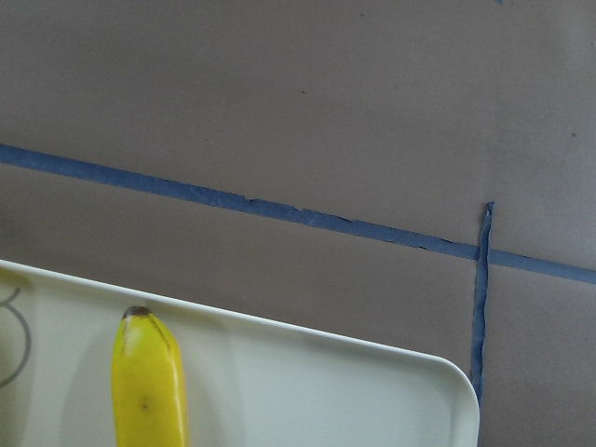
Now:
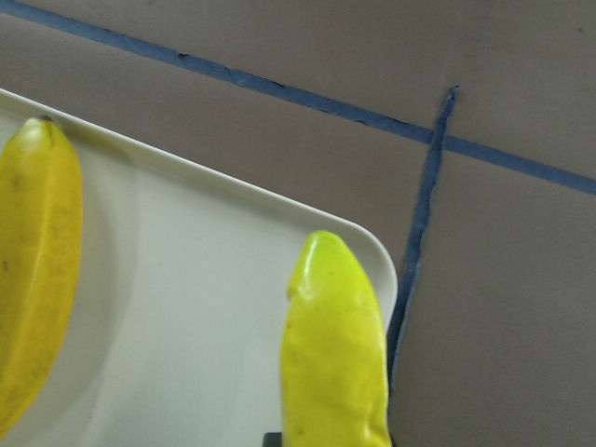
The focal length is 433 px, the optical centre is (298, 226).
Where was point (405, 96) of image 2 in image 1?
[453, 217]
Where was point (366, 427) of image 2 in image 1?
out of view
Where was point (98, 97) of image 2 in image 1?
[174, 258]
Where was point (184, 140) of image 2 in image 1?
[270, 291]
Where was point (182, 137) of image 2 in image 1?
[268, 288]
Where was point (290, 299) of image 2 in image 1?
out of view
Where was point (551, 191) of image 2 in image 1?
[570, 286]
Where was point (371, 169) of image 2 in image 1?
[436, 292]
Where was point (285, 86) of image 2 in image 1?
[351, 220]
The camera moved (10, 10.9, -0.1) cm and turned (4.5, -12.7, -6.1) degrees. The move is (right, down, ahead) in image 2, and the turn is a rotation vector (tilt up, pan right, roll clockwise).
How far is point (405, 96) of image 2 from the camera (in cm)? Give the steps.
Match in image 1: (453, 217)
Lens distortion: small
With the camera's turn undone = (453, 217) rotated by (-4.5, 12.7, 6.1) degrees = (571, 276)
Disparity in y = 276 − 96 = 180 px
Pixels from centre = 276 − 226 = 50 px
Depth = (focal length × move down − pixels from centre × move ahead) / disparity = (433 × 10.9 − 50 × (-0.1)) / 180 = (4719.7 − (-5)) / 180 = 4724.7 / 180 = 26.2 cm
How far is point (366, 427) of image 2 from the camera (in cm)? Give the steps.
Match in image 1: out of view, so can't triangulate
Estimated depth ≈ 12.9 cm
